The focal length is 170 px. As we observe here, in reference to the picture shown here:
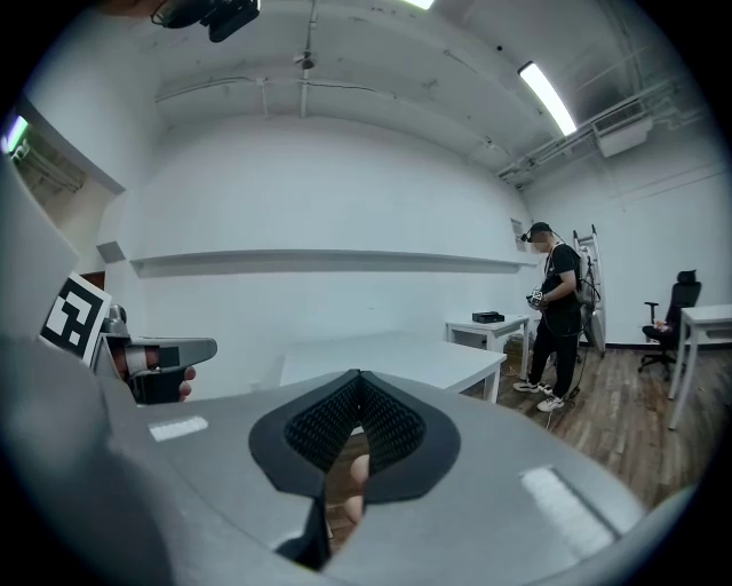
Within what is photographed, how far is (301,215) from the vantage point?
126.8 centimetres

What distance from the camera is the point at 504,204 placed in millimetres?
2137

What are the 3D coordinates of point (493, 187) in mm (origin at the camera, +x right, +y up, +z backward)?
(2031, 1589, -2090)

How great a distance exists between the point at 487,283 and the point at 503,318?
2.553ft

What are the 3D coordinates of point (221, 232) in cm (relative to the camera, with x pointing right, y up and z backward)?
(-110.1, 43.2, -108.0)

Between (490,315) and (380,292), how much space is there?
3.567 ft

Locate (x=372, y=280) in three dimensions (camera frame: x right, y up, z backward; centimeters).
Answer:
(7.7, 6.9, -152.6)

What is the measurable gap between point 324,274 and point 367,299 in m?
0.431

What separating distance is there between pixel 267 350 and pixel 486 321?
1.947 meters

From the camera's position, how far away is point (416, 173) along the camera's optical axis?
163.9 centimetres

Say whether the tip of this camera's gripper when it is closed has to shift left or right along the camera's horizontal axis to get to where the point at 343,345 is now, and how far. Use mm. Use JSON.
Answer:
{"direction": "left", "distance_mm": 132}

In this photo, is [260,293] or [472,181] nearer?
[260,293]

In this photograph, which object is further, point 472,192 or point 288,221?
point 472,192

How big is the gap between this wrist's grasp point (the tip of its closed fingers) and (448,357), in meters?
0.801

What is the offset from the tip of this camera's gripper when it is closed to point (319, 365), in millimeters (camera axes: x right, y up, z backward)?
(-206, -320, -676)

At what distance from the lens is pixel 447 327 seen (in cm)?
171.3

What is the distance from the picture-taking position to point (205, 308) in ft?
3.636

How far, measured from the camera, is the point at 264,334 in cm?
123.7

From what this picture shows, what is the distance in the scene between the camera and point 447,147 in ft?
5.999

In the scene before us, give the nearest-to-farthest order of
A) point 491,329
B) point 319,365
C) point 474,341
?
point 319,365, point 491,329, point 474,341

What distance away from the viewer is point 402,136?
1649 mm

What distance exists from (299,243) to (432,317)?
143.0 centimetres

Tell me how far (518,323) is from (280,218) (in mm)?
2375

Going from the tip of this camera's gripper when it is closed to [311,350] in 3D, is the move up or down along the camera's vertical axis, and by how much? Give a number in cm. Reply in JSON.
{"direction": "down", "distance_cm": 34.7}

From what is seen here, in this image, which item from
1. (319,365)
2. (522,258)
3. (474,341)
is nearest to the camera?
(319,365)

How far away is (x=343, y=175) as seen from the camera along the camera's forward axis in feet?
4.582

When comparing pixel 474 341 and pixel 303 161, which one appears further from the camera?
pixel 474 341
